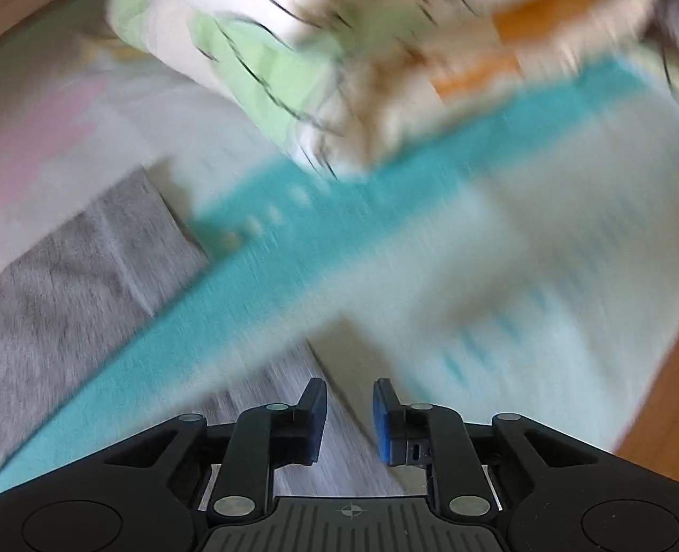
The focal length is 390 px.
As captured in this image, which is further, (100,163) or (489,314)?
(100,163)

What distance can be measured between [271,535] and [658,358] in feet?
0.81

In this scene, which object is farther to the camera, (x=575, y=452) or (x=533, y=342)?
(x=533, y=342)

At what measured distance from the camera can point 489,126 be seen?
0.28m

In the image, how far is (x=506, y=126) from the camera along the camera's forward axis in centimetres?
28.0

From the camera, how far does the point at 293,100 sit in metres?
0.21

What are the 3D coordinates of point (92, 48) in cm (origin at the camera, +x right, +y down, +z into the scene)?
(-32.6, -31.1, 40.1)

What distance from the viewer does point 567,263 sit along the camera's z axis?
220 millimetres

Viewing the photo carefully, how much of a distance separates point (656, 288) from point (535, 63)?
0.671 feet

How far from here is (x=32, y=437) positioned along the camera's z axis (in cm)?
16.9

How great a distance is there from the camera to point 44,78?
15.36 inches

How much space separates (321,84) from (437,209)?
0.10 meters

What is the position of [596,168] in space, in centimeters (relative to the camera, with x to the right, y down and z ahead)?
(20.0, -8.8, 26.3)

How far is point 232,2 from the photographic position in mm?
149

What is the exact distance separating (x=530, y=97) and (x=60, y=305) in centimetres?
39.2

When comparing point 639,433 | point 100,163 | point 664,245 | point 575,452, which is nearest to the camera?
point 575,452

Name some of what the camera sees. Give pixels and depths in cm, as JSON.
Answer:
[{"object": "pant leg", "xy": [61, 272], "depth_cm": 22.3}]

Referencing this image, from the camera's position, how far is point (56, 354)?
193 mm
